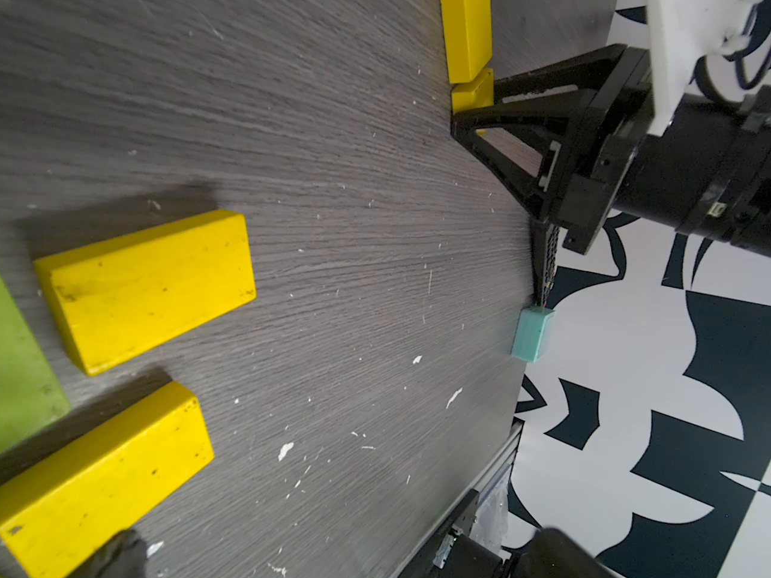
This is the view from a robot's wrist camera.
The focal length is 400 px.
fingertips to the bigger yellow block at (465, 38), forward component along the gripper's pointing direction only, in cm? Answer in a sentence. Moving straight along its axis, the tool tip reaches the level of the bigger yellow block at (465, 38) after 20.0 cm.
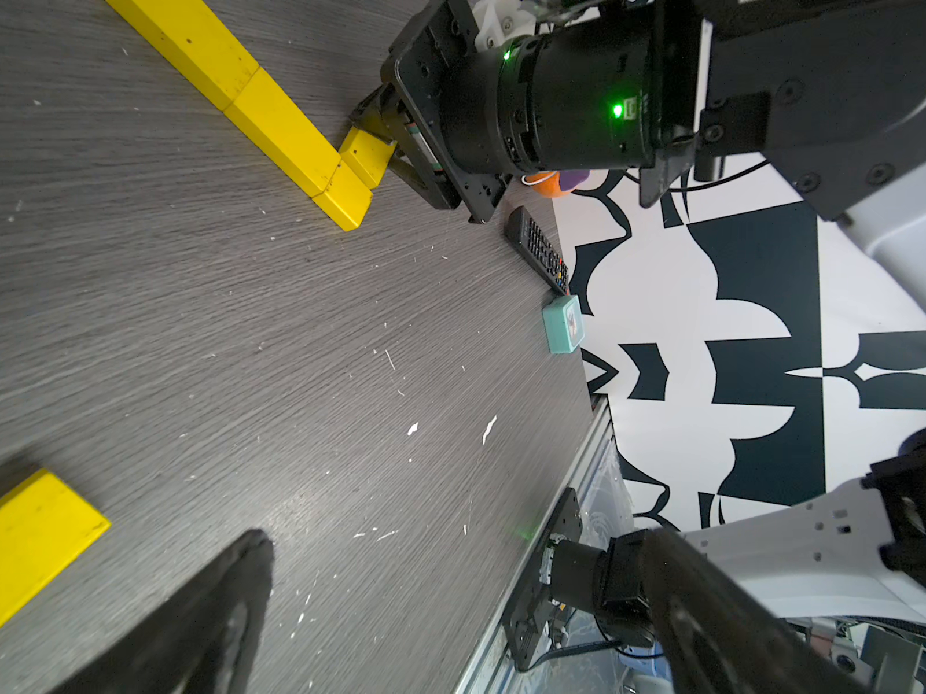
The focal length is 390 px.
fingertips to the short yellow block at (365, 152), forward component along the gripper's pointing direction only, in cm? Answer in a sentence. Moving straight along its axis, the tool tip reaches the level of the short yellow block at (365, 152) after 22.6 cm.
